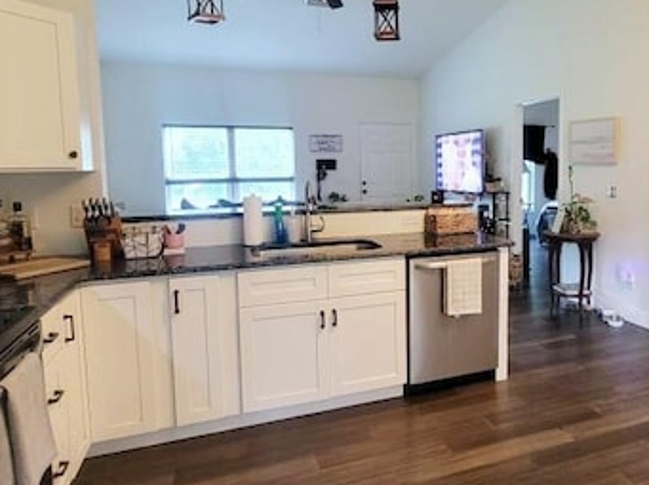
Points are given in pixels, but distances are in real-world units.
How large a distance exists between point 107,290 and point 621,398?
2.91 m

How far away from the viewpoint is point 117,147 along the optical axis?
25.5ft

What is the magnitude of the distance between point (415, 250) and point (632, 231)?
2.40 m

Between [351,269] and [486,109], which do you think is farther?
[486,109]

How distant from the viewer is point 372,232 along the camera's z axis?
12.2ft

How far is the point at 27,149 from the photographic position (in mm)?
2753

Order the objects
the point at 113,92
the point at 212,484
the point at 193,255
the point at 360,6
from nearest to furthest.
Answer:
the point at 212,484, the point at 193,255, the point at 360,6, the point at 113,92

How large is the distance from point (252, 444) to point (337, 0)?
3.19 metres

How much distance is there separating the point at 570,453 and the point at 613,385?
0.94 meters

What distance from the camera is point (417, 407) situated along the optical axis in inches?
127

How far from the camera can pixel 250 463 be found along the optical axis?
2824 mm

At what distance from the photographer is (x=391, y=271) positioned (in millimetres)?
3167

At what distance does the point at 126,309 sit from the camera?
2843 millimetres

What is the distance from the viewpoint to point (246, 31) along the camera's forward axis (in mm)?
6503

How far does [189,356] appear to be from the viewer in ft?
9.72

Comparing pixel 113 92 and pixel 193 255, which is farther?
pixel 113 92

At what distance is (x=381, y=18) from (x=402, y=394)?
2357 millimetres

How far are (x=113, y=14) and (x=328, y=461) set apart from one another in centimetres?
528

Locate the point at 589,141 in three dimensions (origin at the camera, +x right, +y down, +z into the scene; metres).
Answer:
(2.49, -0.95, 4.63)

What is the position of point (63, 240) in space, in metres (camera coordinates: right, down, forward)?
(-1.37, -0.03, 3.23)

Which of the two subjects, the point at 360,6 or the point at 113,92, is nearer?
the point at 360,6

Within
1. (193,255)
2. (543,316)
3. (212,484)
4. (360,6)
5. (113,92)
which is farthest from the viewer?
(113,92)

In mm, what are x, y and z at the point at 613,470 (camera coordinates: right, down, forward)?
(1365, 1072, 2404)
